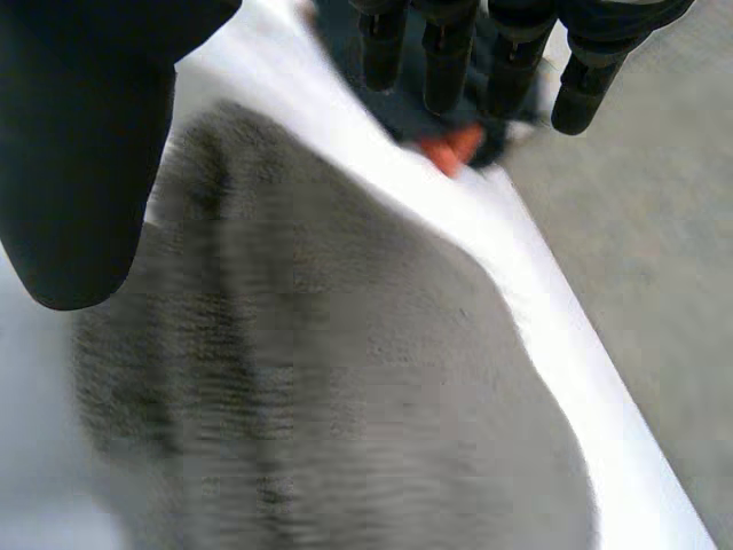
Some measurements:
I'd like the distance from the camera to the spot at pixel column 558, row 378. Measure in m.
It's about 0.438 m away.
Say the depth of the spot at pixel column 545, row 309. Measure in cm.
Looks like 54.5 cm.
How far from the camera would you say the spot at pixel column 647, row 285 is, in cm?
63.4 cm.
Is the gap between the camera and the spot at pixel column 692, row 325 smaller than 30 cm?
no
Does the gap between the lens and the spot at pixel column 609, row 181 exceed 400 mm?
yes
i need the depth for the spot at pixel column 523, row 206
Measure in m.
That's 0.818 m.
